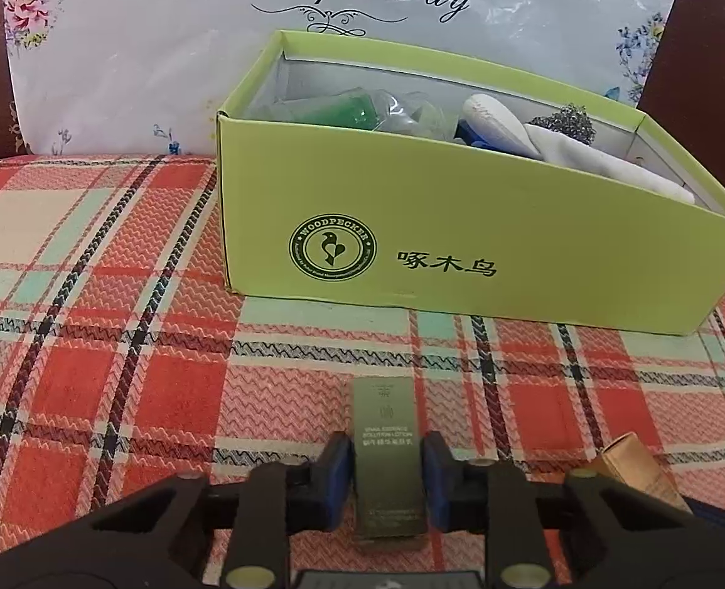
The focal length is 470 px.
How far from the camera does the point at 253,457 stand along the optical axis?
15.9 cm

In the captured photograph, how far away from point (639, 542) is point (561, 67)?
0.321 m

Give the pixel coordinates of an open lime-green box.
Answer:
[489, 256]

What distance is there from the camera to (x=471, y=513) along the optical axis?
93 mm

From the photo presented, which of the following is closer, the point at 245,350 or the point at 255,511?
the point at 255,511

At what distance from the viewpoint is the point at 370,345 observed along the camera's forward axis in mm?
204

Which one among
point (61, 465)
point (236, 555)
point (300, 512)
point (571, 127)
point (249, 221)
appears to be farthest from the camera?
point (571, 127)

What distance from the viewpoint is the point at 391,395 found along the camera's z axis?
0.509ft

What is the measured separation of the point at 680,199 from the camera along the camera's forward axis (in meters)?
0.190

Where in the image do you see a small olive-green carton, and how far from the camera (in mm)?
[388,426], 146 mm

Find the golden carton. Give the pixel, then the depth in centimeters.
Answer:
(636, 463), 14.1 centimeters

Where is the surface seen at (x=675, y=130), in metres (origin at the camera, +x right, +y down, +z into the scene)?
(0.261, -0.146, 0.313)

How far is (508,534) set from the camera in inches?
2.71

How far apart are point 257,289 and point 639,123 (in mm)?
310

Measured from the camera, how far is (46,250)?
0.707ft

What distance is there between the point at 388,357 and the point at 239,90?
0.427 ft

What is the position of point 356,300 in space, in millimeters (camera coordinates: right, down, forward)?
(-3, 3, 217)

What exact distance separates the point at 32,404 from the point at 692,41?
47.6 cm

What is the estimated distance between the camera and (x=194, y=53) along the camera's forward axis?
0.896 feet

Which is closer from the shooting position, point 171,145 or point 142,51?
point 142,51
